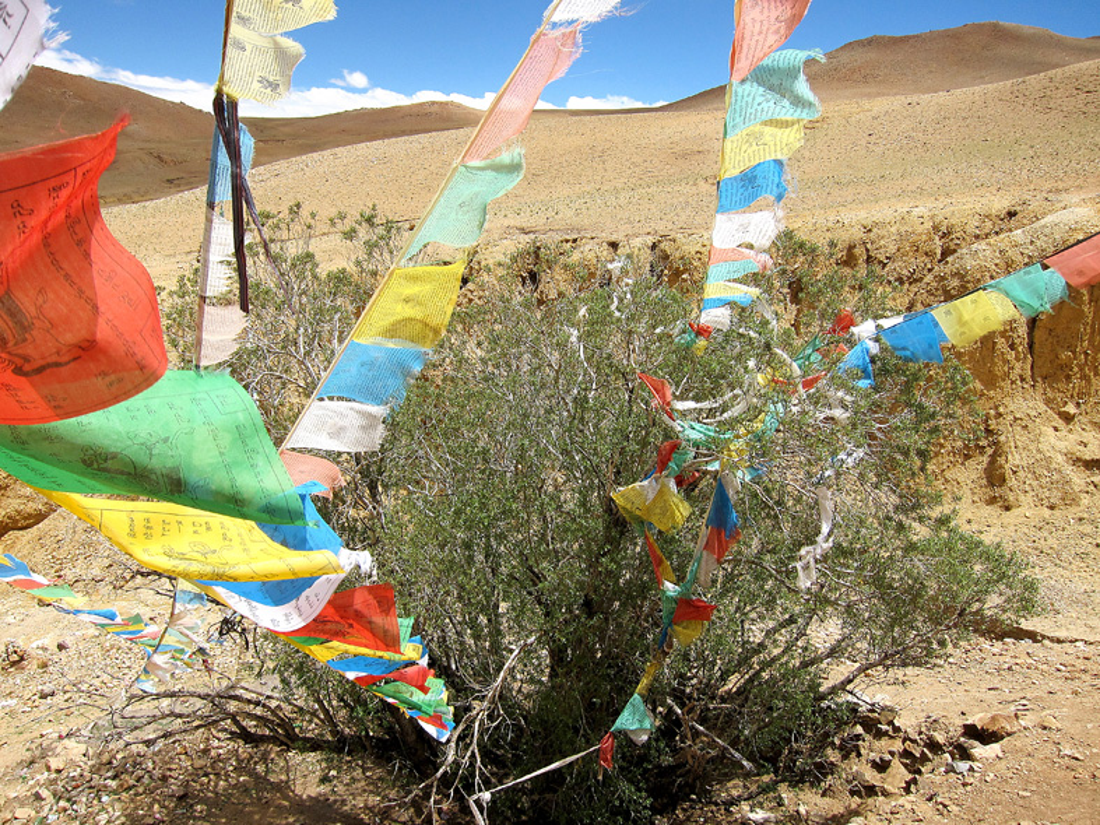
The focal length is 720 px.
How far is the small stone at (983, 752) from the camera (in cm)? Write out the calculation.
Opposite edges: (968, 752), (1003, 752)
Actual span ≈ 29.3 cm
Span in pixels = 1003 − 968 = 35 px
Depth = focal length × actual span ÷ span in pixels = 720 × 29.3 ÷ 35 = 602.7 cm
